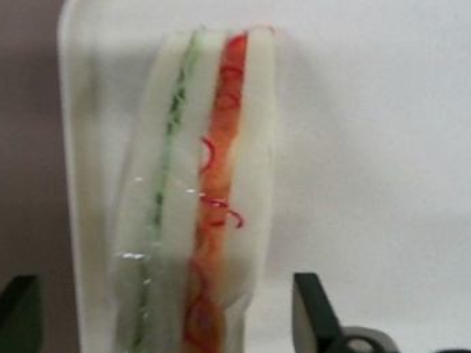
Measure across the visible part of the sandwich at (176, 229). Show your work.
Actual size ≈ 5.4 cm
Opposite edges: (116, 223), (268, 239)
Apparent size = sqrt((268 - 116)^2 + (239 - 223)^2) = 153 px
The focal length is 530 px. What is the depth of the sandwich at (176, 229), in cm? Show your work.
Depth = focal length * actual size / apparent size = 530 * 5.4 / 153 = 18.7 cm
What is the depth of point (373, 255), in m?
0.25
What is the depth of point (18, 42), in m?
0.25
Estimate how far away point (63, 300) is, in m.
0.28
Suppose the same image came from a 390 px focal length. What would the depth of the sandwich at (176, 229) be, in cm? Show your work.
Depth = focal length * actual size / apparent size = 390 * 5.4 / 153 = 13.8 cm
